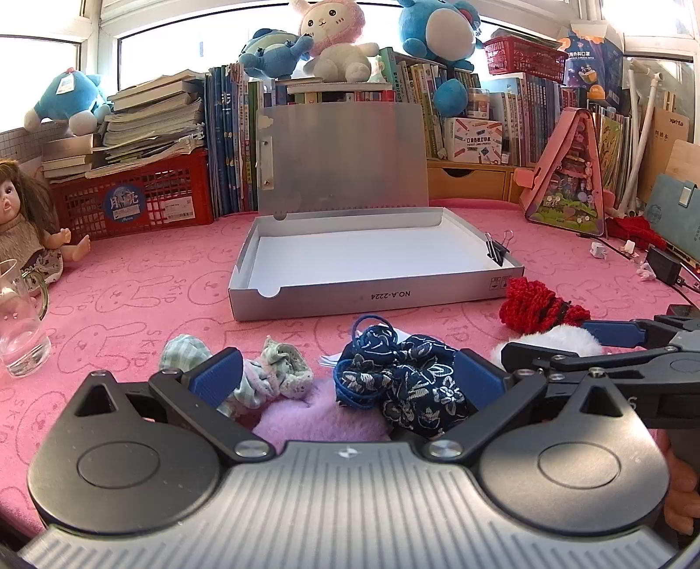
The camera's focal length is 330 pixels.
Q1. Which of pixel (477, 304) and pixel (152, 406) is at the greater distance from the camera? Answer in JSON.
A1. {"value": "pixel (477, 304)"}

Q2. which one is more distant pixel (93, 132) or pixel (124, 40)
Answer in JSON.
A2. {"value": "pixel (124, 40)"}

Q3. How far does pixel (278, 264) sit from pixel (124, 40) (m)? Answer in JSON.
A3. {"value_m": 0.83}

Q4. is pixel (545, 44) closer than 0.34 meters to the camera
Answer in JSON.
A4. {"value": false}

